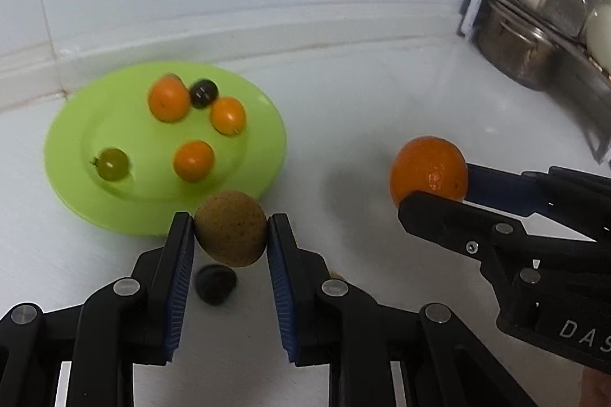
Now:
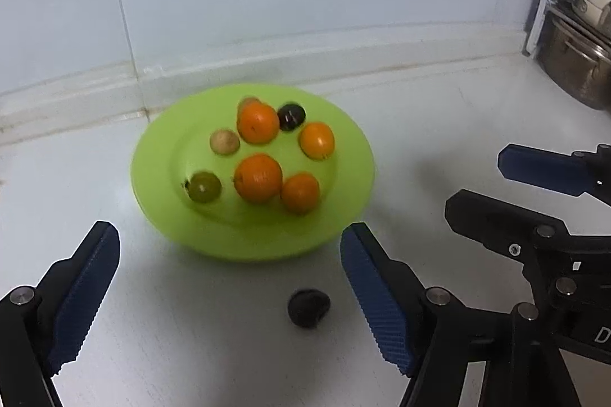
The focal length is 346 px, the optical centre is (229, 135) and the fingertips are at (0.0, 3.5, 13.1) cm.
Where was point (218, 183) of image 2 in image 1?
[126, 160]
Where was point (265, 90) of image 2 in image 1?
[180, 67]
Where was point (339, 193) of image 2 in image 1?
[247, 169]
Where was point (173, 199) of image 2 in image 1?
[84, 177]
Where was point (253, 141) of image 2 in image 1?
[164, 119]
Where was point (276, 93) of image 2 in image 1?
[190, 70]
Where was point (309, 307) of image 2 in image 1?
[216, 283]
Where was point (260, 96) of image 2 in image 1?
[176, 73]
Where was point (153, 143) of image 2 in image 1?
[66, 124]
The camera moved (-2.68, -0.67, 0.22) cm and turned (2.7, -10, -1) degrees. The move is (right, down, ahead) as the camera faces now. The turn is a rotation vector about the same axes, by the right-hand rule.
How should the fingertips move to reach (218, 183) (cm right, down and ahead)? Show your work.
Same point in image 1: (126, 160)
Lens distortion: too large to triangulate
Estimated depth ≈ 28.1 cm
Right of the camera = (x - centre x) · depth / focal length = (218 - 229) · 28.1 / 346 = -0.9 cm
Down from the camera = (y - centre y) · depth / focal length = (183 - 135) · 28.1 / 346 = 3.9 cm
From the fingertips = (right, down, depth) - fingertips = (-0.9, 3.9, 28.1) - (0.0, 3.5, 13.1) = (-0.9, 0.4, 15.0) cm
Between the fingers? no
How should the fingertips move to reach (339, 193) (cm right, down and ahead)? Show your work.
Same point in image 1: (247, 169)
Lens distortion: too large to triangulate
Estimated depth ≈ 27.4 cm
Right of the camera ≈ 9.1 cm
Down from the camera ≈ 4.9 cm
From the fingertips = (right, down, depth) - fingertips = (9.1, 4.9, 27.4) - (0.0, 3.5, 13.1) = (9.1, 1.4, 14.3) cm
Between the fingers? no
